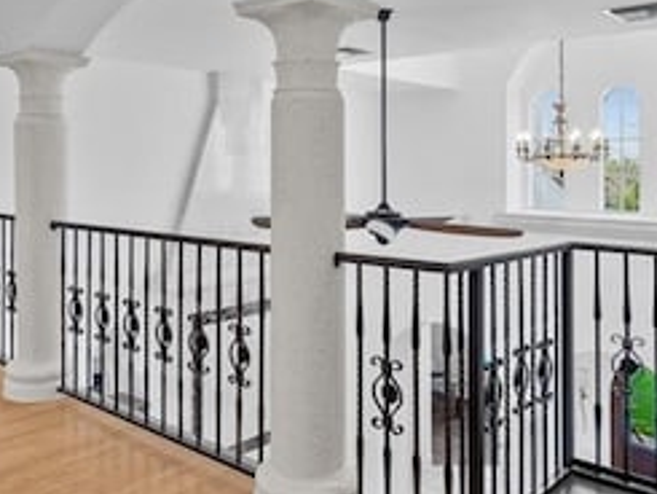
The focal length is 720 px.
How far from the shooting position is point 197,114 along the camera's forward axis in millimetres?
8504

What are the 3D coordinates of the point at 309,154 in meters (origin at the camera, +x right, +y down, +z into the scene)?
(-0.08, -0.38, 2.85)

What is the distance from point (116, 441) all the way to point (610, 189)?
7.44m

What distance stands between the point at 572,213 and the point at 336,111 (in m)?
7.11

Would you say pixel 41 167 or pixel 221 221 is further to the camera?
pixel 221 221

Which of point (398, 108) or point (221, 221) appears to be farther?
point (398, 108)

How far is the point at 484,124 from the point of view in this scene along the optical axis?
979 cm

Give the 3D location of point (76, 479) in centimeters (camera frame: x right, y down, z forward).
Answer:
(-112, 101, 324)

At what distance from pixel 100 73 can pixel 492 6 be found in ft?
14.0

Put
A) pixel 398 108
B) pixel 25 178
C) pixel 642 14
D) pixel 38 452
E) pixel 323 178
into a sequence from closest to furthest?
pixel 323 178 < pixel 38 452 < pixel 25 178 < pixel 642 14 < pixel 398 108

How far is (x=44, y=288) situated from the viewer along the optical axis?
435cm

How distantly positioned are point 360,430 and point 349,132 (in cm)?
863

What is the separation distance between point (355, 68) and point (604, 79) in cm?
317

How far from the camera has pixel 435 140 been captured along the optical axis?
33.6ft

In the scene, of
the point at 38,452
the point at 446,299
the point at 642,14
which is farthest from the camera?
the point at 642,14

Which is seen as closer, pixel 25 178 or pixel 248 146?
pixel 25 178

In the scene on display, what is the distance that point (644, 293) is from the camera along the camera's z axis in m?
8.28

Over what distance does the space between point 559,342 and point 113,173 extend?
535cm

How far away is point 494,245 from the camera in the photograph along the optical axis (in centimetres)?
748

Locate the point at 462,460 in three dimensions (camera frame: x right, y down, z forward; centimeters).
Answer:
(51, 81, 291)

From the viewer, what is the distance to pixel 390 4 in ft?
15.6

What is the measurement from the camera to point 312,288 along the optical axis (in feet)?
9.49

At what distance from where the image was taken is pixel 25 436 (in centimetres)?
371
